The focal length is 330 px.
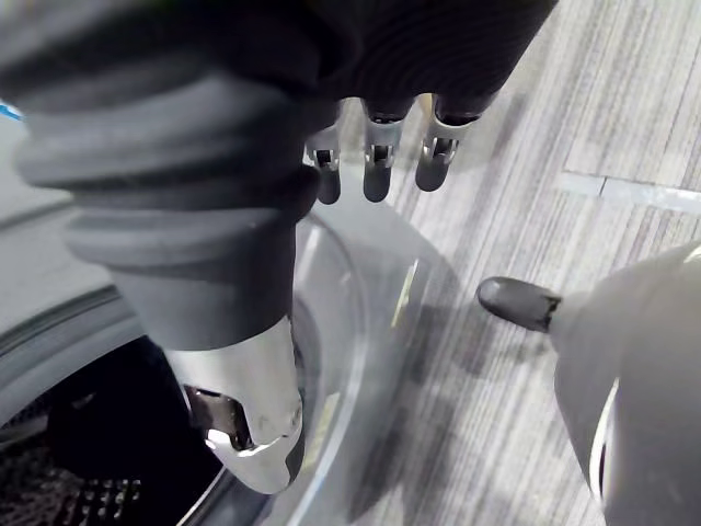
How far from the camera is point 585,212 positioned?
0.531 metres

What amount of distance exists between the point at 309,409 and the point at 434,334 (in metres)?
0.326

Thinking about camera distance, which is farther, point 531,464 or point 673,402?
point 531,464

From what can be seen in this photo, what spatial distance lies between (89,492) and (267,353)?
58.9 cm

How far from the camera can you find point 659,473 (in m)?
0.136

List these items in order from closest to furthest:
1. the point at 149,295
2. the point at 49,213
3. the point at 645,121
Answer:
the point at 149,295 < the point at 49,213 < the point at 645,121

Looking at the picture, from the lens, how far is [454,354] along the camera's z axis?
0.591 metres

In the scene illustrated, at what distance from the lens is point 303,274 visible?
28.6cm

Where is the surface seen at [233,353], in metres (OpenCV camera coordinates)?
(-0.022, 0.016, 0.067)

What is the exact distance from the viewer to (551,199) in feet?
1.825

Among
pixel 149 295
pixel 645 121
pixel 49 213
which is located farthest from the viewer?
pixel 645 121

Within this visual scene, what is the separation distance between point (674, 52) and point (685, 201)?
24.9cm

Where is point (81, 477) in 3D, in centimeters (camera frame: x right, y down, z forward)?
(-35.4, 27.7, 44.9)

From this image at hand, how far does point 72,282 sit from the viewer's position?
150mm

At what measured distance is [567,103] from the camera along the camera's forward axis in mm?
566

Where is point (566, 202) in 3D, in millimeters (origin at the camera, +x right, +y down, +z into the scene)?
(373, -120, 545)

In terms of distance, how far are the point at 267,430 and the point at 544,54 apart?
2.557 feet

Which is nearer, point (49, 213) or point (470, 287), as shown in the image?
point (49, 213)

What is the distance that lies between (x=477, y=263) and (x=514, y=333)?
0.134 m

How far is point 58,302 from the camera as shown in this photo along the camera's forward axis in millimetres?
147

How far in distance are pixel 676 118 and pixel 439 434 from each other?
62.6 cm

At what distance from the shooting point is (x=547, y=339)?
528mm

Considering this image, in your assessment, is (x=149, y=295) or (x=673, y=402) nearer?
(x=149, y=295)
